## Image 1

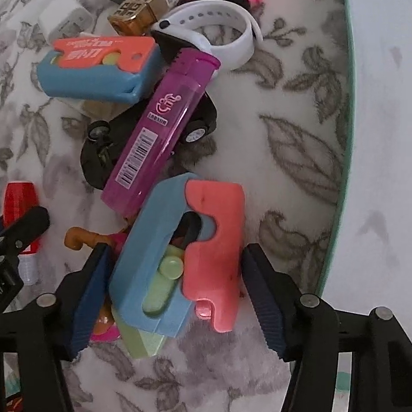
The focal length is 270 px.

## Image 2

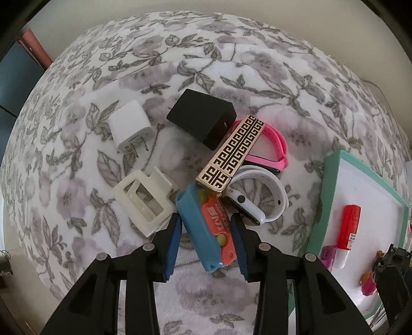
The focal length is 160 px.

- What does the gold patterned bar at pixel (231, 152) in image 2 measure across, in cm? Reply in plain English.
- To fit around the gold patterned bar at pixel (231, 152) in image 2, the fingers should spread 2.0cm.
